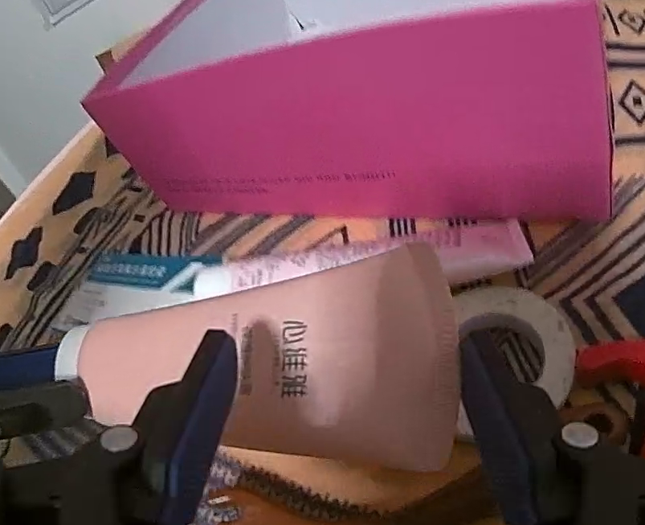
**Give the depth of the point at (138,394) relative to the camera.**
about 156 millimetres

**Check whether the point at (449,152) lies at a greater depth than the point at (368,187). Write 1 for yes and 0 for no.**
0

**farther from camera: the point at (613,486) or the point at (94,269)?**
the point at (94,269)

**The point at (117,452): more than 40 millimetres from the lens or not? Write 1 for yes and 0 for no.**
1

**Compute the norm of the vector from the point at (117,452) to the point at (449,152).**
about 165 millimetres

